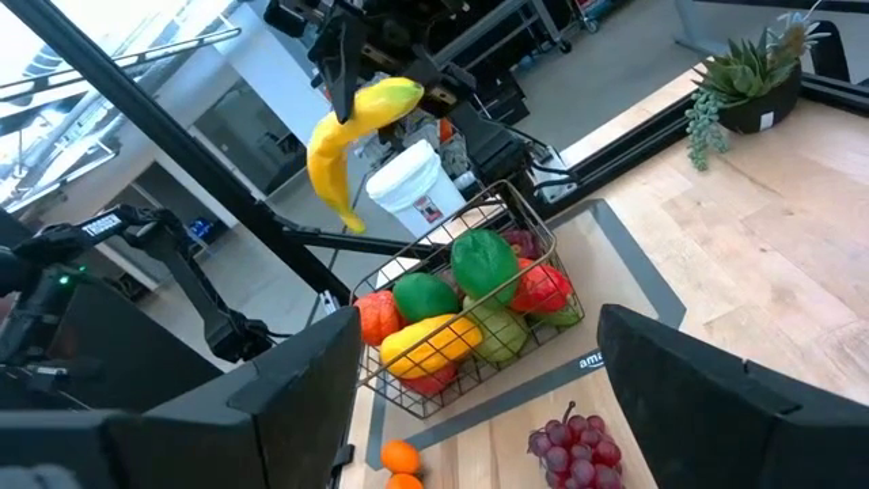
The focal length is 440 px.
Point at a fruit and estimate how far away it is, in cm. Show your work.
Position in the image: (399, 455)
Edges: (382, 457), (420, 457)
Apparent span = 420 - 382 = 38 px
Real span ≈ 4.1 cm
Distance = focal length * real span / apparent span = 440 * 4.1 / 38 = 47.5 cm
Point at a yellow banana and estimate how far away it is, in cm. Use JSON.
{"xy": [384, 101], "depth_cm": 33.3}
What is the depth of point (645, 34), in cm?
311.1
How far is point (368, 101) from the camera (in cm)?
33.1
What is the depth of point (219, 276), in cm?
513.2
